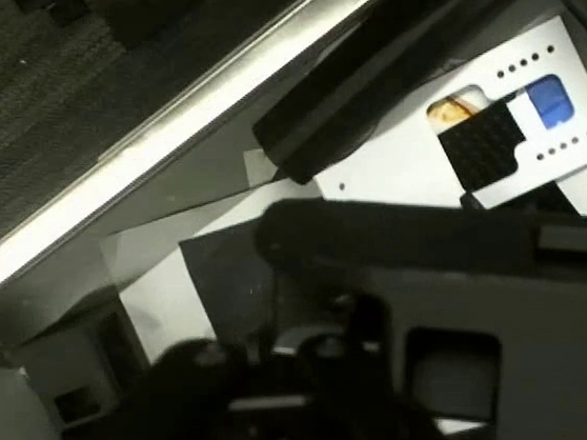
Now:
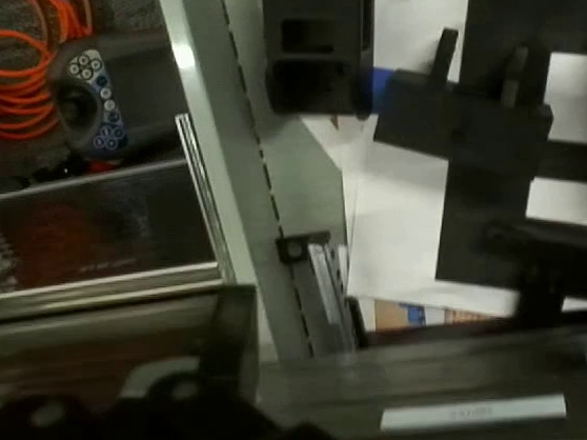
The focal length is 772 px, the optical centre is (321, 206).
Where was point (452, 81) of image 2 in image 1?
hidden
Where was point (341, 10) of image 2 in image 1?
[92, 372]
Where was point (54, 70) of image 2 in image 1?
hidden
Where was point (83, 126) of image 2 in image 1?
hidden
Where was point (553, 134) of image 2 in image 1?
hidden
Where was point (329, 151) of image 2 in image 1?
out of view
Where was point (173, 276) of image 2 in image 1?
out of view
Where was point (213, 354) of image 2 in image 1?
on the gripper
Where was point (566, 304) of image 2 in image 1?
out of view
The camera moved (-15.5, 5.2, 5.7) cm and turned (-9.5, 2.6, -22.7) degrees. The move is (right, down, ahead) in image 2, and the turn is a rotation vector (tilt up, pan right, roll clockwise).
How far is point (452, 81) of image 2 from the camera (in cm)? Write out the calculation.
Match in image 1: hidden, so can't triangulate
Depth by eye ≈ 37.2 cm
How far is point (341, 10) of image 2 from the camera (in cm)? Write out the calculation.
Match in image 1: (92, 372)
Lens distortion: small
With the camera's turn undone = (92, 372) rotated by (9.5, -2.6, 22.7) degrees = (35, 139)
Parallax in x = 35 - 341 = -306 px
Pixels from centre = 35 - 321 = -286 px
Depth = (focal length × move right - pixels from centre × move ahead) / parallax = (772 × (-15.5) - (-286) × 5.7) / (-306) = (-11966 - (-1630.2)) / (-306) = -10335.8 / (-306) = 33.8 cm
